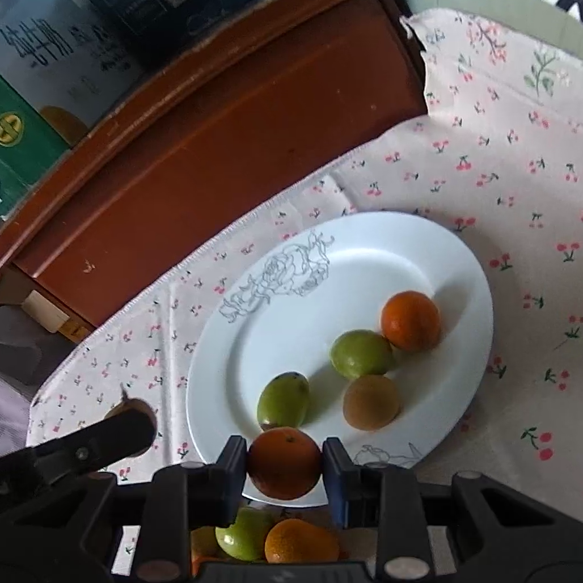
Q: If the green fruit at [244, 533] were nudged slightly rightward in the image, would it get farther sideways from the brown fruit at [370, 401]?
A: no
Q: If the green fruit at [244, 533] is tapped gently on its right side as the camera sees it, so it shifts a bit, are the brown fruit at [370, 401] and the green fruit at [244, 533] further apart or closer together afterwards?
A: further apart
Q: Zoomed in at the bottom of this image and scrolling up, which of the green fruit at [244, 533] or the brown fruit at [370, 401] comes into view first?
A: the green fruit
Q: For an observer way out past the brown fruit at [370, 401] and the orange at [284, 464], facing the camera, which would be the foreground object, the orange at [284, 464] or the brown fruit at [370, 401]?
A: the brown fruit
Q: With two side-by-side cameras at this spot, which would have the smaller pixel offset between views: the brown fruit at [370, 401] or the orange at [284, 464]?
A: the brown fruit
